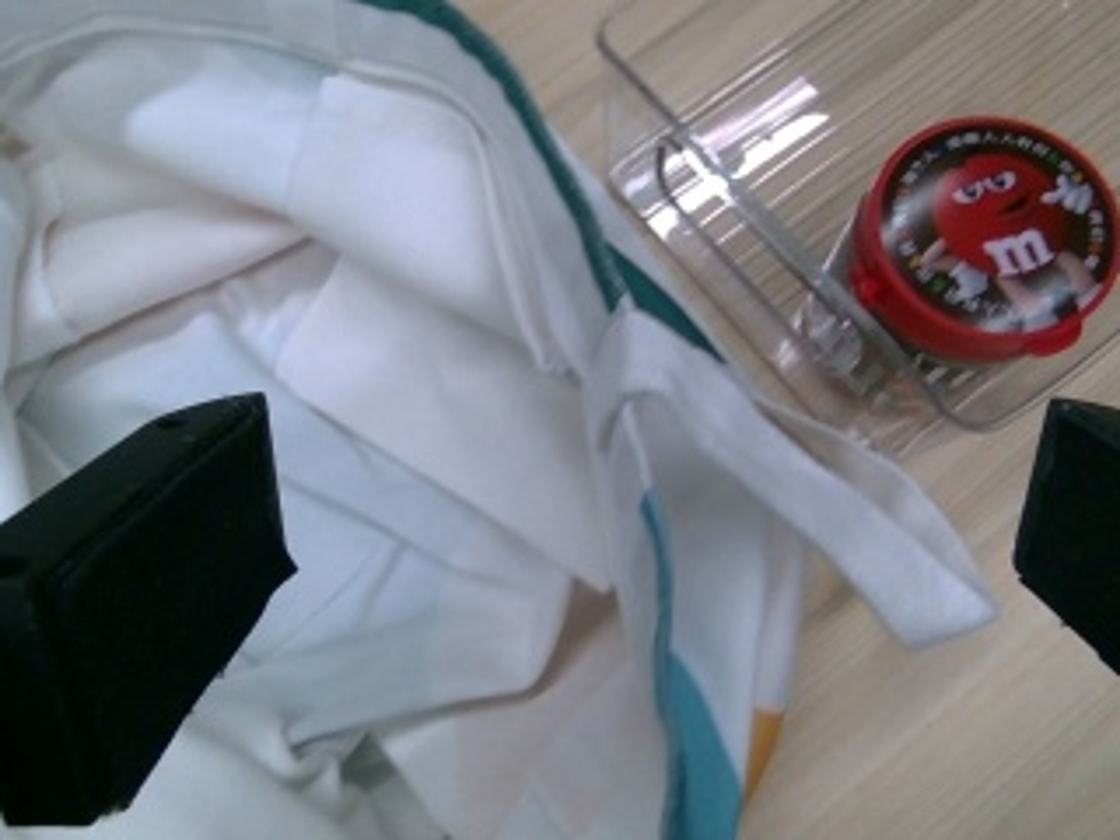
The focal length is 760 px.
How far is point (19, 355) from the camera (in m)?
0.250
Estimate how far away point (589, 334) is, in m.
0.189
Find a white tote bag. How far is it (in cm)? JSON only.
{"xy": [204, 201], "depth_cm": 26.4}
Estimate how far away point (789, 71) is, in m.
0.300
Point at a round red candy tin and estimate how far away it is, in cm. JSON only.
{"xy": [985, 267], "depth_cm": 18.9}
